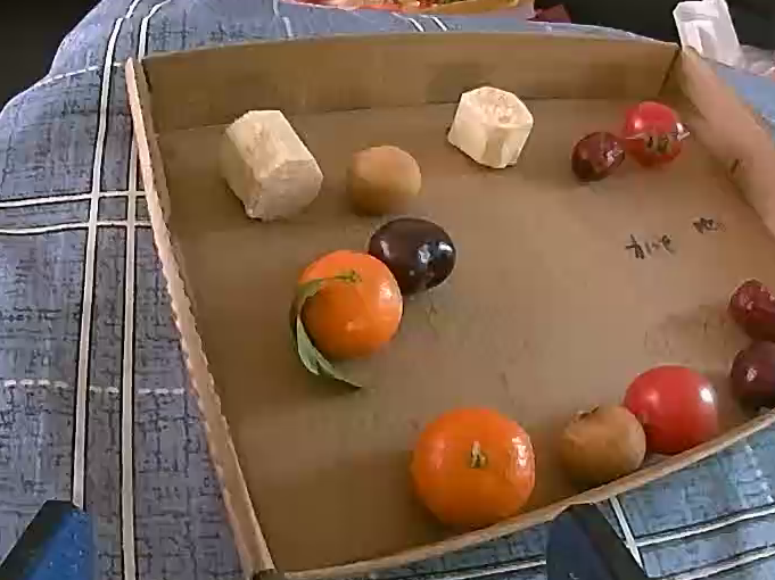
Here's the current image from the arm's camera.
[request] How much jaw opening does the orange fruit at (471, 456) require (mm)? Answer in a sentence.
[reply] The width across the orange fruit at (471, 456) works out to 35 millimeters.
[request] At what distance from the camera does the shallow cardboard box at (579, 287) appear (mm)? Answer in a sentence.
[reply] Looking through the camera, the shallow cardboard box at (579, 287) is about 262 millimeters away.
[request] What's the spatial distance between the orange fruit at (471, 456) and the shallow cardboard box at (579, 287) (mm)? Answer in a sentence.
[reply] As the crow flies, the orange fruit at (471, 456) to the shallow cardboard box at (579, 287) is 110 millimeters.
